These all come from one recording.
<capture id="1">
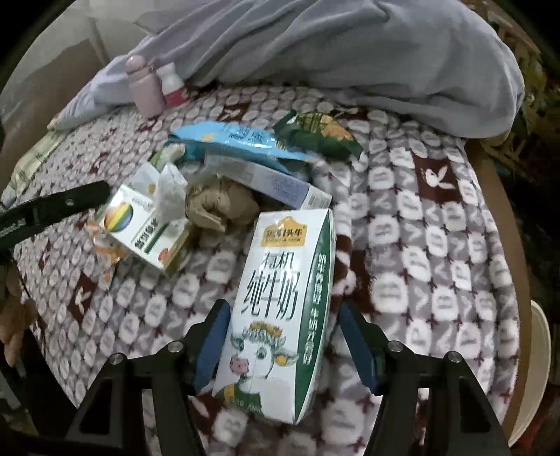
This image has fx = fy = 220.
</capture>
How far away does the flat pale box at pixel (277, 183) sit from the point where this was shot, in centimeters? From the lens, the flat pale box at pixel (277, 183) is about 14.0 centimeters away.
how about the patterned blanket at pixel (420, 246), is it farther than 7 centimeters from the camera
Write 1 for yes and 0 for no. 1
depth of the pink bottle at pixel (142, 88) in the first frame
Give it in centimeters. The pink bottle at pixel (142, 88) in the first frame lies at roughly 28.8 centimeters from the camera.
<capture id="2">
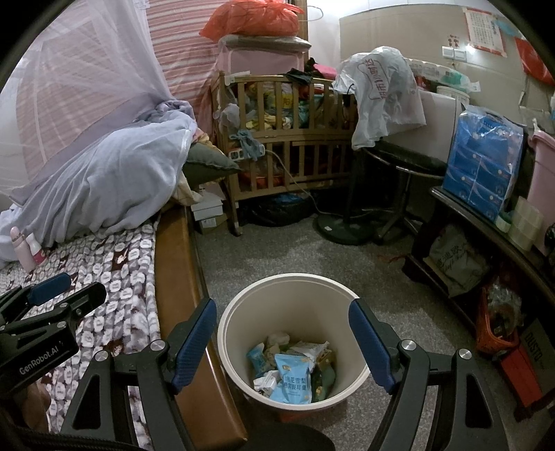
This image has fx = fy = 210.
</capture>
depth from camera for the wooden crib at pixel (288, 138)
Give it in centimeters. The wooden crib at pixel (288, 138) sits 96.2 centimeters from the camera.
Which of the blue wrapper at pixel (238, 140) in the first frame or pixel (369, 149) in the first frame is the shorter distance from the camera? Between the blue wrapper at pixel (238, 140) in the first frame and pixel (369, 149) in the first frame, the one more in the foreground is the blue wrapper at pixel (238, 140) in the first frame.
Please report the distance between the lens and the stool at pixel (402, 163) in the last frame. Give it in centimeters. Looking through the camera, the stool at pixel (402, 163) in the last frame is about 77.9 centimeters away.
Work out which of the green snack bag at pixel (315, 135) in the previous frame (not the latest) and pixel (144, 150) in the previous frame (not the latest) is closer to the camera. Of the green snack bag at pixel (315, 135) in the previous frame (not the latest) and pixel (144, 150) in the previous frame (not the latest), the lower depth value goes to the green snack bag at pixel (315, 135) in the previous frame (not the latest).
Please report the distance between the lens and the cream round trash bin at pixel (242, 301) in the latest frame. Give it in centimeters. The cream round trash bin at pixel (242, 301) in the latest frame has a depth from the camera of 38.2 centimeters.
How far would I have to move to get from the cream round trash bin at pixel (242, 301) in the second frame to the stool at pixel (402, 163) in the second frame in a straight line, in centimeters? A straight line from the cream round trash bin at pixel (242, 301) in the second frame to the stool at pixel (402, 163) in the second frame would be 86.4 centimeters long.
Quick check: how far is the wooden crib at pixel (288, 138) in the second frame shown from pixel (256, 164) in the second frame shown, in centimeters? Pixel (256, 164) in the second frame shown lies at a distance from the wooden crib at pixel (288, 138) in the second frame shown of about 20.2 centimeters.
